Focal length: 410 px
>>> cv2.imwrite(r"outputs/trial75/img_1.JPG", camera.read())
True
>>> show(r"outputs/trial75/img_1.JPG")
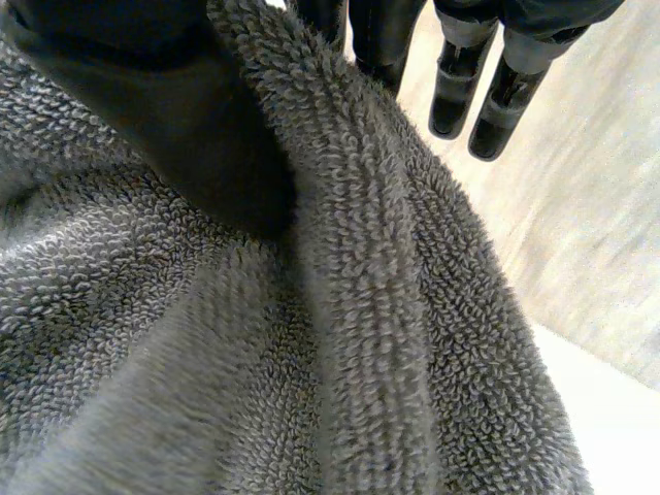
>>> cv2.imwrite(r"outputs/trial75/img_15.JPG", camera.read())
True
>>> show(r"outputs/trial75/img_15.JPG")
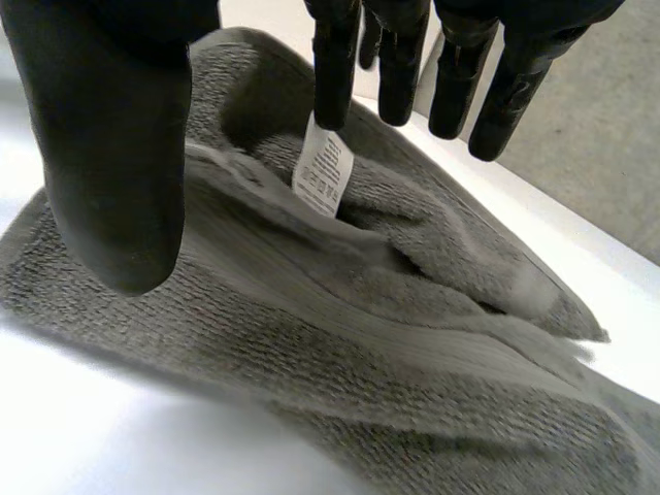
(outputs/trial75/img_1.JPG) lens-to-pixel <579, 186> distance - 55 centimetres
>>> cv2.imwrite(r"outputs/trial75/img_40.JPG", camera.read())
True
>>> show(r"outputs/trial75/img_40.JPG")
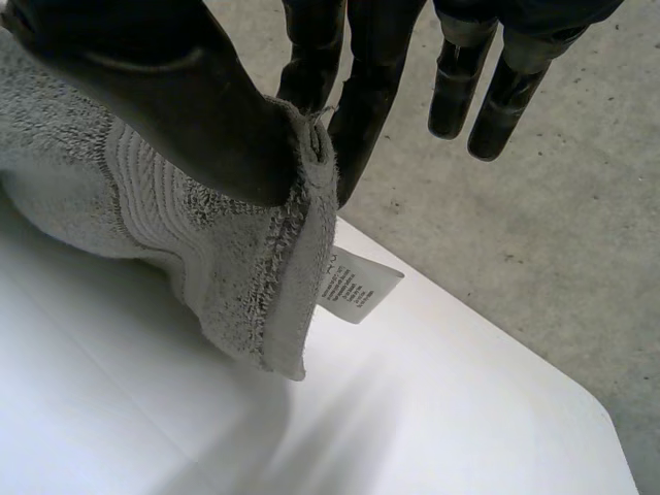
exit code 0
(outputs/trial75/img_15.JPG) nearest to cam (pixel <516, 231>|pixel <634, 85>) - pixel <516, 231>
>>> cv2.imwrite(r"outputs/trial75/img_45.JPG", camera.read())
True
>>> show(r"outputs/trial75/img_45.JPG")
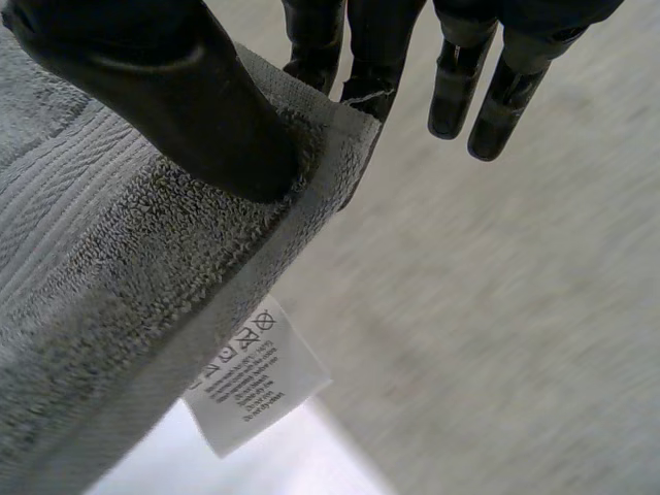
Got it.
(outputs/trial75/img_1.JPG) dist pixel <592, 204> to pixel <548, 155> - 9 centimetres
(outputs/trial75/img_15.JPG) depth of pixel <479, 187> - 61 centimetres
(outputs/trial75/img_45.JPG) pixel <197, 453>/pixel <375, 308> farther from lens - pixel <375, 308>
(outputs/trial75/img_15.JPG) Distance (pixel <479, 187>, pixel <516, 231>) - 13 centimetres
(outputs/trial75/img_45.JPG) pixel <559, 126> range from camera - 53 centimetres
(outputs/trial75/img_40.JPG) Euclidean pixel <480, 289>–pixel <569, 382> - 19 centimetres
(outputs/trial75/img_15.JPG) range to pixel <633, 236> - 62 centimetres
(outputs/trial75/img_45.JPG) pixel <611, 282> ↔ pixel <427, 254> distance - 23 centimetres
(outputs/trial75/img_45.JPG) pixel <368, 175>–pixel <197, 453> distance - 43 centimetres
